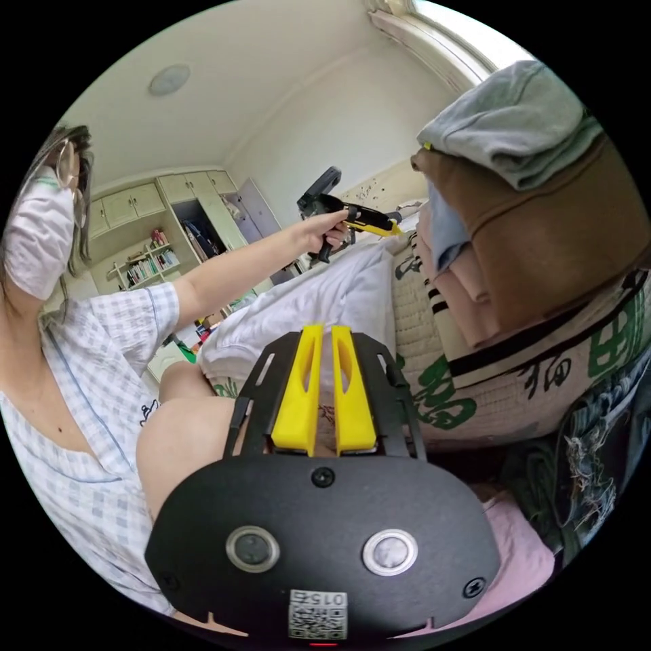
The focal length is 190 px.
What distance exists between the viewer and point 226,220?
2.665 metres

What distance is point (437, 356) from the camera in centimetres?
18.2

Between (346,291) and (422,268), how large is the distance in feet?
0.365

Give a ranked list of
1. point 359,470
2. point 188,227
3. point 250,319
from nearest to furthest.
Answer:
1. point 359,470
2. point 250,319
3. point 188,227

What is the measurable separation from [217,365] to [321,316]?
0.352m

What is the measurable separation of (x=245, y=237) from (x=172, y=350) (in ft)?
8.434

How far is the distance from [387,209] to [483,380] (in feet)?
8.737

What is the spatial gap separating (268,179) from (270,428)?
3.814 m

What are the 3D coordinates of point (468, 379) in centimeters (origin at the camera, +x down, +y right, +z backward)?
(5.0, 14.4, -15.6)

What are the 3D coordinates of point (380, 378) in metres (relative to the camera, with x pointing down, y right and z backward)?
(0.021, 0.024, -0.081)

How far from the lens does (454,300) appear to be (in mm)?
158

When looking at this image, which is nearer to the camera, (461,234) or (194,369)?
(461,234)

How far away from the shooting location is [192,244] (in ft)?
7.385

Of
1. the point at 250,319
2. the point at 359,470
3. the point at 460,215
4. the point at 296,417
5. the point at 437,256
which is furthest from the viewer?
the point at 250,319

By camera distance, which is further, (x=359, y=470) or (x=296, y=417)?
(x=296, y=417)

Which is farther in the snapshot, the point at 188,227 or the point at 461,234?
the point at 188,227

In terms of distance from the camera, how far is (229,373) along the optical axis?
0.445 meters

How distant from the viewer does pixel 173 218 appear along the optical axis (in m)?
1.976

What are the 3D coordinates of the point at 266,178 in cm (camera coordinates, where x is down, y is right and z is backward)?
(-265.0, -104.5, -263.6)

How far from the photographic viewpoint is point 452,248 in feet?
0.483

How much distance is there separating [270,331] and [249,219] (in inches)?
149.01

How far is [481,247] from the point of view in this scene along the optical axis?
98 mm

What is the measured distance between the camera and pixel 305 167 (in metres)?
2.338
